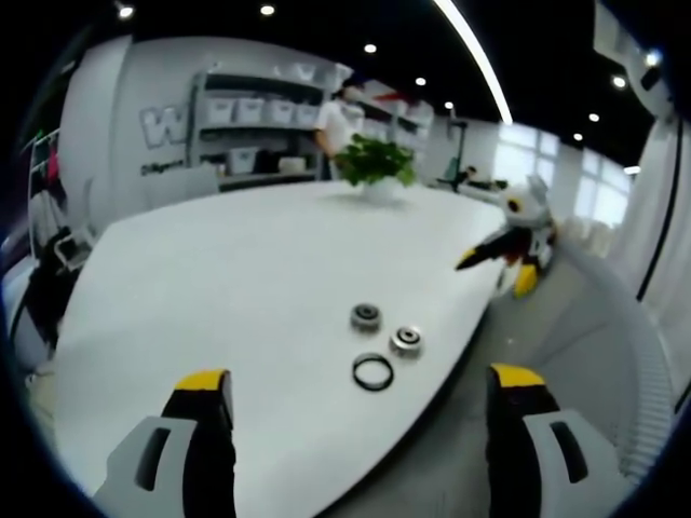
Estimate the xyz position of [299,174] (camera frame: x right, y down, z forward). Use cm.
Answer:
(-63.6, -106.8, 250.1)

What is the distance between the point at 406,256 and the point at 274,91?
2.683 metres

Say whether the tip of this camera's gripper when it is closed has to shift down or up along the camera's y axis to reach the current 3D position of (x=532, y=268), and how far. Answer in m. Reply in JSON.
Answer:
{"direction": "up", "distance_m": 0.054}

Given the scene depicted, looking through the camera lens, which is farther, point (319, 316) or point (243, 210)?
point (243, 210)

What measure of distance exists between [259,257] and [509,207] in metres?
0.464

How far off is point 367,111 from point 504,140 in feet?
10.275

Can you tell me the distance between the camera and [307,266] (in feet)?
1.414

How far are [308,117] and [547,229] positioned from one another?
2509 mm

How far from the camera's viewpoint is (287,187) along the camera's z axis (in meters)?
1.197

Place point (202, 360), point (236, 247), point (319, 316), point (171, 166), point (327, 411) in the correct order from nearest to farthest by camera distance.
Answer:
point (327, 411), point (202, 360), point (319, 316), point (236, 247), point (171, 166)

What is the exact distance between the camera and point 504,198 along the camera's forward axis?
11.40 inches

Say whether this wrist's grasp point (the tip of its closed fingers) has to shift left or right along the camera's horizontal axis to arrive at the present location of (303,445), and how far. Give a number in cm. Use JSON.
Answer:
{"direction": "left", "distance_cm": 4.7}

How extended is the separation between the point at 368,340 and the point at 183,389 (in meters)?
0.230

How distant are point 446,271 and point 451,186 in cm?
183.8

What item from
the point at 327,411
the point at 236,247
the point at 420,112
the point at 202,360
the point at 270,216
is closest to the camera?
the point at 327,411

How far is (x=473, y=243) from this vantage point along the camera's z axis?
66.3 cm

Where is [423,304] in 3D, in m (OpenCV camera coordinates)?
(0.113, 0.064, 0.354)

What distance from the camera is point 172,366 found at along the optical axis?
0.608ft

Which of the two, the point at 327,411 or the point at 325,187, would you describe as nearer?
the point at 327,411

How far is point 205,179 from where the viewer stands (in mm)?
1027

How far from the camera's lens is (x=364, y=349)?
0.263m

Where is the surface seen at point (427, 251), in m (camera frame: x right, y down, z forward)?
(0.182, -0.033, 0.550)

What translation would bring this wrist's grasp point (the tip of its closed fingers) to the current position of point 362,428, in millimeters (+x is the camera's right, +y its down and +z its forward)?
(4, 91, 56)

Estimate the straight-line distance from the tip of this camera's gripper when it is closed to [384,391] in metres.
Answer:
0.124

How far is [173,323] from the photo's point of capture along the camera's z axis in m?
0.243

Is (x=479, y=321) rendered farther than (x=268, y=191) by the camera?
No

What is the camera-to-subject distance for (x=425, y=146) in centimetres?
426.3
